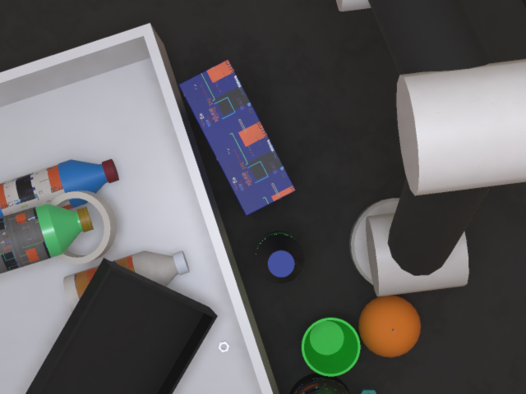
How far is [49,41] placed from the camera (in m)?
1.401

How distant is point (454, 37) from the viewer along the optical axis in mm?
814

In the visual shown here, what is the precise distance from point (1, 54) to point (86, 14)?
0.419 ft

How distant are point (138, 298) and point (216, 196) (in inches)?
7.92

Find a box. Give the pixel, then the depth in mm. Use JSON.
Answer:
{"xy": [237, 137], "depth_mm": 1171}

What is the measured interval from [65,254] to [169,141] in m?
0.210

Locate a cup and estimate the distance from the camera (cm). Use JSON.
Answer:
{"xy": [330, 346], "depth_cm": 139.6}

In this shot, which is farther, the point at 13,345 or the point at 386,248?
the point at 13,345

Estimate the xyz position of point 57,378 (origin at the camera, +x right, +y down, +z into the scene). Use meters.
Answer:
(-0.249, 0.221, 1.259)

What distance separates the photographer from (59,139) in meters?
1.398

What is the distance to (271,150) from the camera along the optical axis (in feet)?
3.842

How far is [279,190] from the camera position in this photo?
1.171 m

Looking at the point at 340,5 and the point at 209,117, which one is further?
the point at 209,117

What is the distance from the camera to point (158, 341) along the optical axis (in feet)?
4.262

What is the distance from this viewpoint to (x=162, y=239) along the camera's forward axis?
1398mm

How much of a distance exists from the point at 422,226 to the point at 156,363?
1.538ft

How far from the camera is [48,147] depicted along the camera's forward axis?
4.586 ft

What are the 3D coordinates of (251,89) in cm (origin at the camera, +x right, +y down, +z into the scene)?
(-1.6, -14.6, 140.1)
